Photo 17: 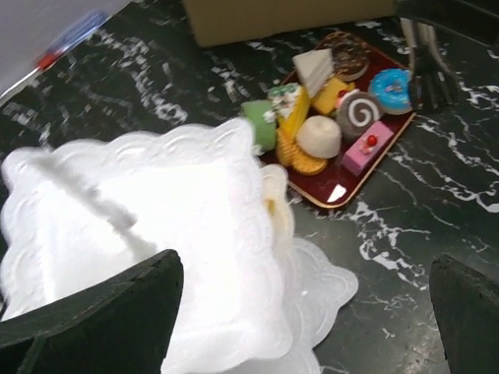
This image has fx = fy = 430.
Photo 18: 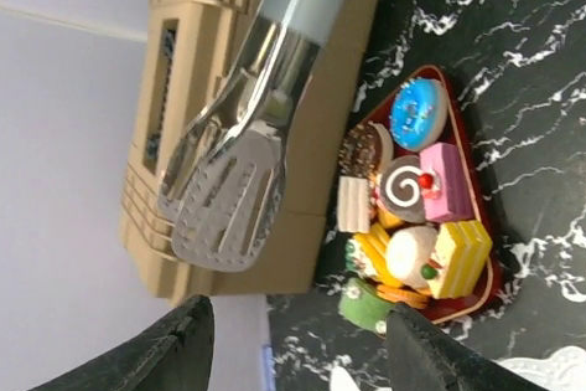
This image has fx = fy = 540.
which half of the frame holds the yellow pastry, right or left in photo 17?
Right
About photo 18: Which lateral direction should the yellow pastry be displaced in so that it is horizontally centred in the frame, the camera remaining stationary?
Left
